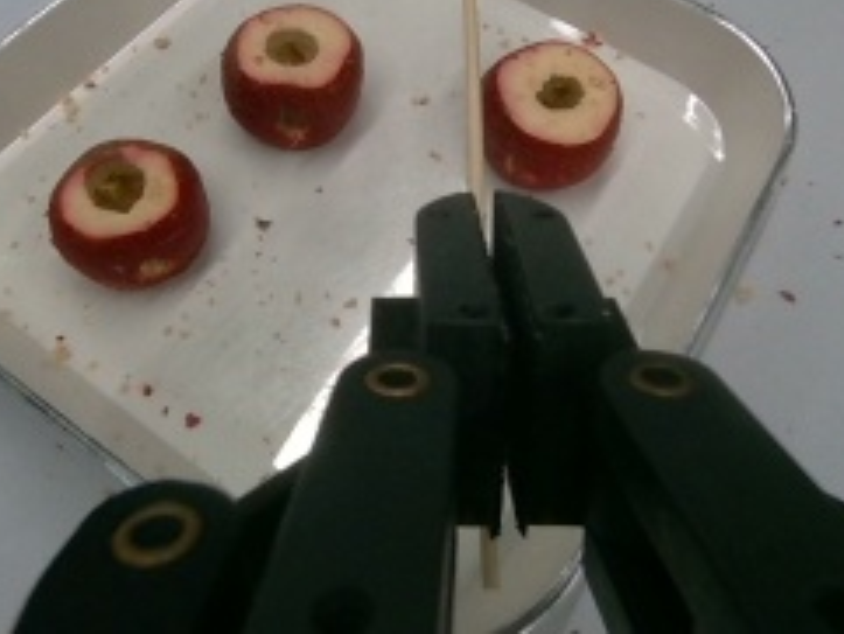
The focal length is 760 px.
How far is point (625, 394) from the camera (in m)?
0.067
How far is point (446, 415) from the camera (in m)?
0.065
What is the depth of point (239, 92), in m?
0.154
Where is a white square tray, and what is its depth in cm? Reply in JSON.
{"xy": [719, 78], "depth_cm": 17.7}
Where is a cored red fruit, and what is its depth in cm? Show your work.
Pixel: (288, 78)
Edges: (292, 5), (292, 148)
Size in the image = 148 - 5 = 143 px
Real size ~ 3.1 cm
Distance = focal length * real size / size in the image = 760 * 3.1 / 143 = 16.5 cm
